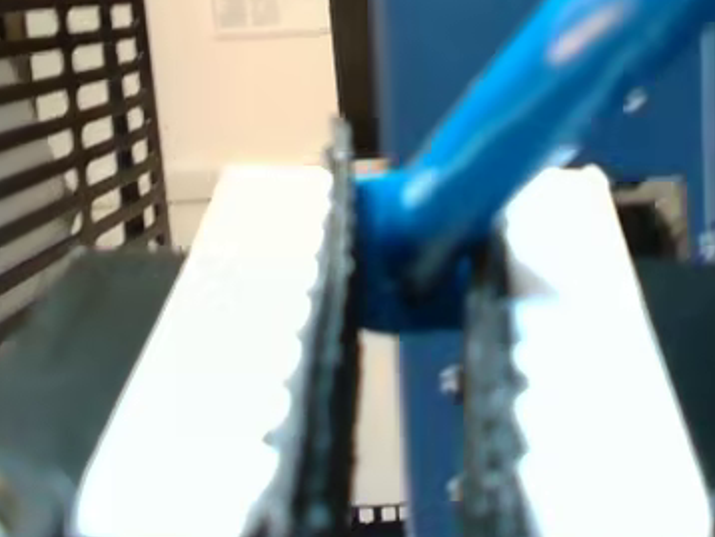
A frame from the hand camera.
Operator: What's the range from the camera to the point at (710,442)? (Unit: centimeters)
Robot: 7.2 centimeters
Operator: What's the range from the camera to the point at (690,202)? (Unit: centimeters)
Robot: 13.8 centimeters
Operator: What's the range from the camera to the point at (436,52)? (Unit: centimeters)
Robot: 13.8 centimeters
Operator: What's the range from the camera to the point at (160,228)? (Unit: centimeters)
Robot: 56.4 centimeters
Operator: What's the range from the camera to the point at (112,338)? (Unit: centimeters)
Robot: 8.4 centimeters
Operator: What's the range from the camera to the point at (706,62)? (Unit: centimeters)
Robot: 13.5 centimeters
